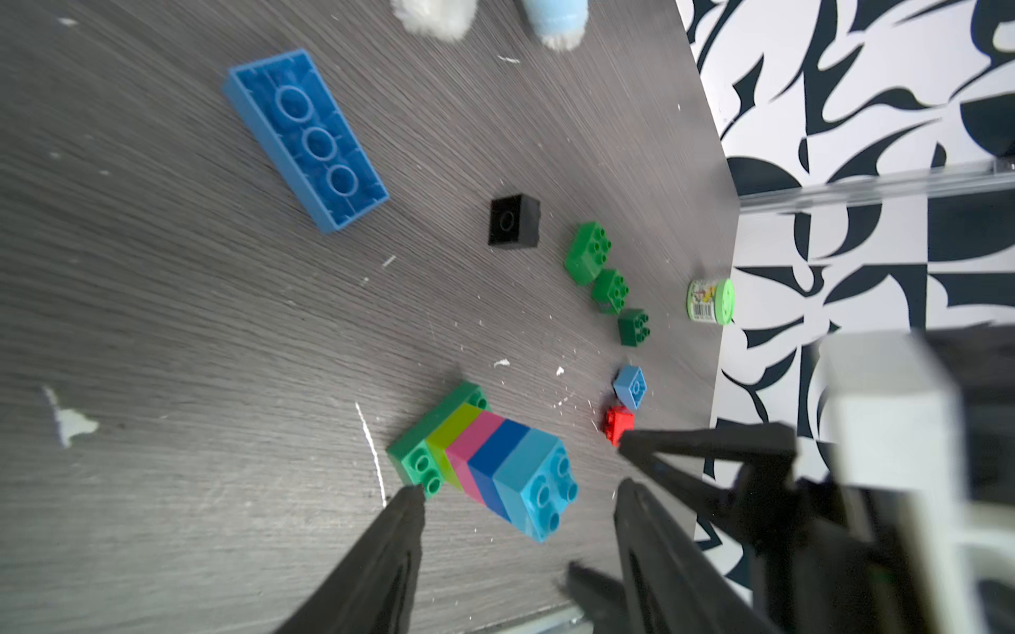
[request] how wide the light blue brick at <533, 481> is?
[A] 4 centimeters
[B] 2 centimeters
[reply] A
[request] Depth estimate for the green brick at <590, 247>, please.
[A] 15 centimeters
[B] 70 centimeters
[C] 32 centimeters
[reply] C
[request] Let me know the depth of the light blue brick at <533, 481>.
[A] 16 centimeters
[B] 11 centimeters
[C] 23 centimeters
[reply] A
